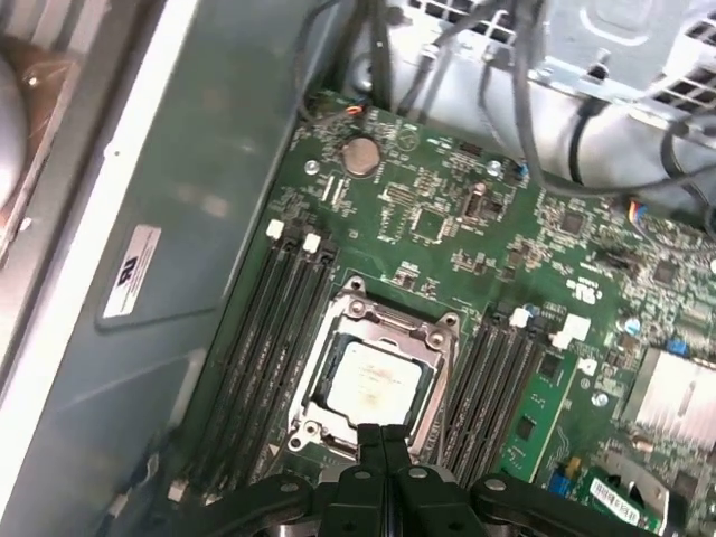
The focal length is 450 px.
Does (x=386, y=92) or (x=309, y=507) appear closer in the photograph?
(x=309, y=507)

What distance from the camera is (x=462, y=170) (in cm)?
24.6

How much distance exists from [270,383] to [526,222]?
0.550 feet

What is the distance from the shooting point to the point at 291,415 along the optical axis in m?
0.245

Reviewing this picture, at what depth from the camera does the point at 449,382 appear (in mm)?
242

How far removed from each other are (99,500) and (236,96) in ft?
0.569

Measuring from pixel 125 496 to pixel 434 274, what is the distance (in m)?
0.189

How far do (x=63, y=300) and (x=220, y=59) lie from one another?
87 millimetres

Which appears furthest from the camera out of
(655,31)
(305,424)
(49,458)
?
(305,424)

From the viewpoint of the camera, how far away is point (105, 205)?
9.8cm

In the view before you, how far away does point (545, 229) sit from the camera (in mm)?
245

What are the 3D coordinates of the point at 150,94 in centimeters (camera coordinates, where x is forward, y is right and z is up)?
(9.8, -4.6, 4.0)

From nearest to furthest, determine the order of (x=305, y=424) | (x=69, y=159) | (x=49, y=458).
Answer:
(x=69, y=159)
(x=49, y=458)
(x=305, y=424)

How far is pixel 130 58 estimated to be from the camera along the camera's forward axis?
9.8cm

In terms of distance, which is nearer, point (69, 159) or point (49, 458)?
point (69, 159)

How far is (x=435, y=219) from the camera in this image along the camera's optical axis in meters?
0.246

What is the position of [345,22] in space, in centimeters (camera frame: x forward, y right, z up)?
(26.0, -0.6, 14.8)

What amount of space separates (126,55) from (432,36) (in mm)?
214

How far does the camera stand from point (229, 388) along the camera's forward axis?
0.806ft

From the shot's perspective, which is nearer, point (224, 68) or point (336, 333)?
point (224, 68)

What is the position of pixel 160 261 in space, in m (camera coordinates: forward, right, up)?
(0.153, -0.068, 0.004)

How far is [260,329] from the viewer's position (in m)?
0.244

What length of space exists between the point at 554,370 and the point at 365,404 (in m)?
0.098
